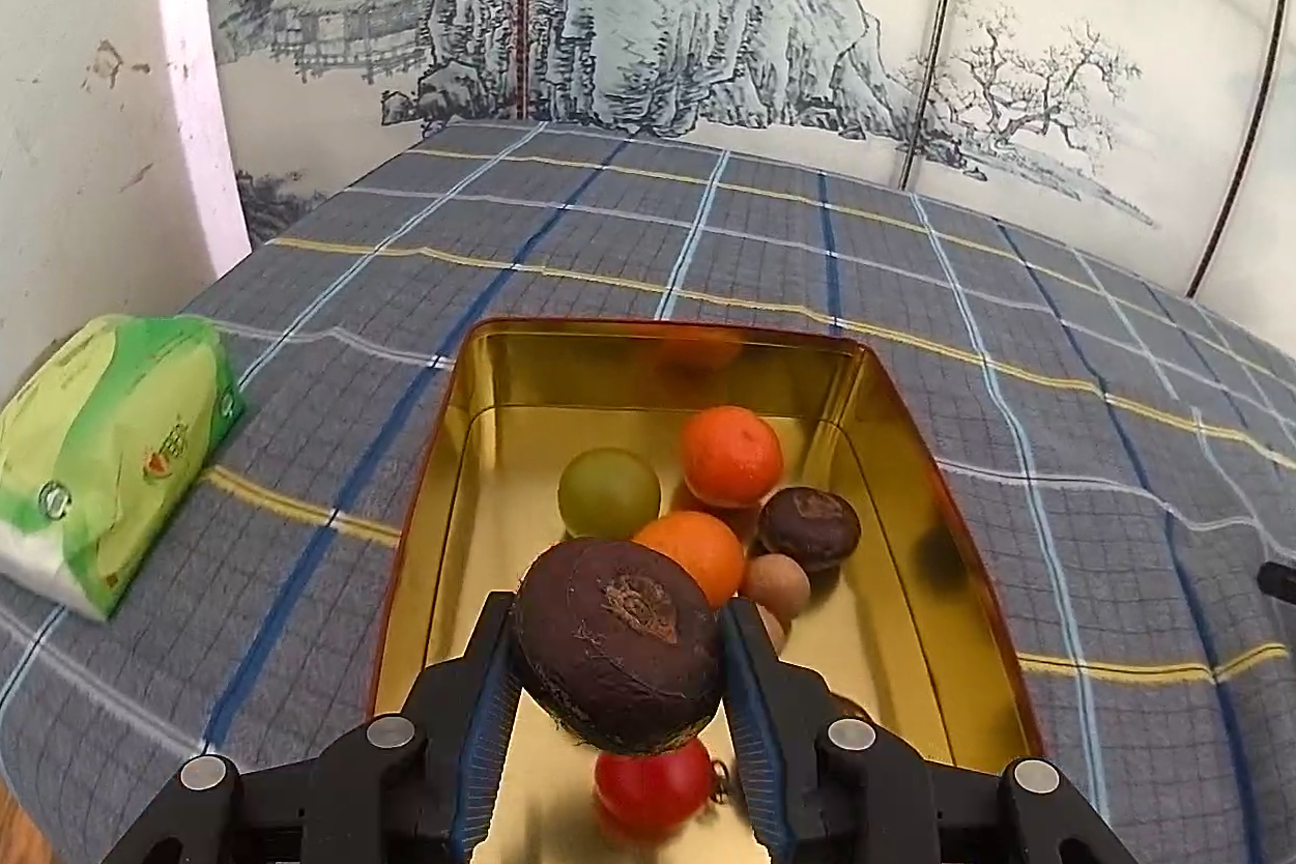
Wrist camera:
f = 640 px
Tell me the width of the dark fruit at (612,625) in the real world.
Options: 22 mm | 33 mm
33 mm
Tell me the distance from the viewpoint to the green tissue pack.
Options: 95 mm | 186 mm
186 mm
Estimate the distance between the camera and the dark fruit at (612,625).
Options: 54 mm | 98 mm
98 mm
